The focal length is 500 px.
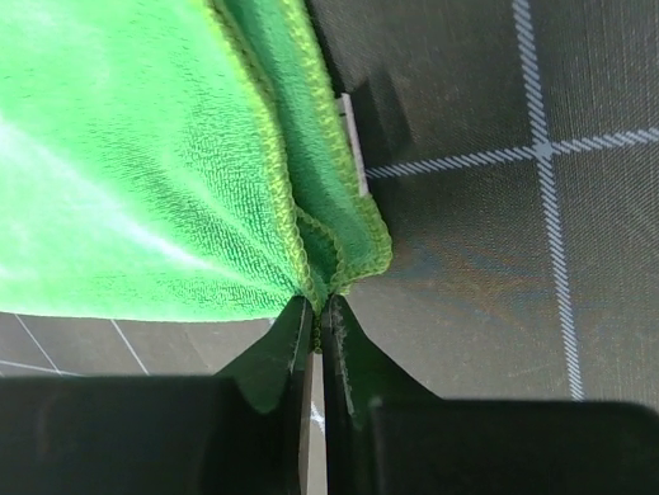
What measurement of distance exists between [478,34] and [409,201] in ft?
0.149

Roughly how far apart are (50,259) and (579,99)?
8.52 inches

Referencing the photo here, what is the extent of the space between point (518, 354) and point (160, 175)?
12.4cm

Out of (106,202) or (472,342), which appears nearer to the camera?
(472,342)

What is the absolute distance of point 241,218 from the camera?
0.497 feet

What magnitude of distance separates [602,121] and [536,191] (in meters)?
0.021

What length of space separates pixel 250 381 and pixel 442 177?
73 mm

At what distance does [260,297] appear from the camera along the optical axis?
0.165m

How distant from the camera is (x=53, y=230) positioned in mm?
206

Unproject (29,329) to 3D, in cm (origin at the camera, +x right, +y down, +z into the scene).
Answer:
(-19.1, 5.2, 31.4)

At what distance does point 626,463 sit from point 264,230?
0.125 m

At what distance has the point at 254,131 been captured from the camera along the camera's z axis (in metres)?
0.136

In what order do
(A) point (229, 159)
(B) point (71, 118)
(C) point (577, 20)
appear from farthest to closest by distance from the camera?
1. (B) point (71, 118)
2. (A) point (229, 159)
3. (C) point (577, 20)

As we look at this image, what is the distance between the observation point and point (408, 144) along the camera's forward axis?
0.126 m

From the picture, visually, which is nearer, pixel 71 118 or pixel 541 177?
pixel 541 177

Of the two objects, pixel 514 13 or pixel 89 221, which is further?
pixel 89 221

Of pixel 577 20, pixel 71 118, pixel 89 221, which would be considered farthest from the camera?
pixel 89 221

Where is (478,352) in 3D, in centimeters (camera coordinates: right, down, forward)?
(4.6, 3.2, 15.4)

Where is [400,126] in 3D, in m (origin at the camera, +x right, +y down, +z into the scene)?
(0.018, -0.030, 0.124)

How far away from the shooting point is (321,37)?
12.1 centimetres

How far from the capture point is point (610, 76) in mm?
98

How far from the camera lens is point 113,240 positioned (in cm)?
18.9

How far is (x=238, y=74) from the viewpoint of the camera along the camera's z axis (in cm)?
12.8
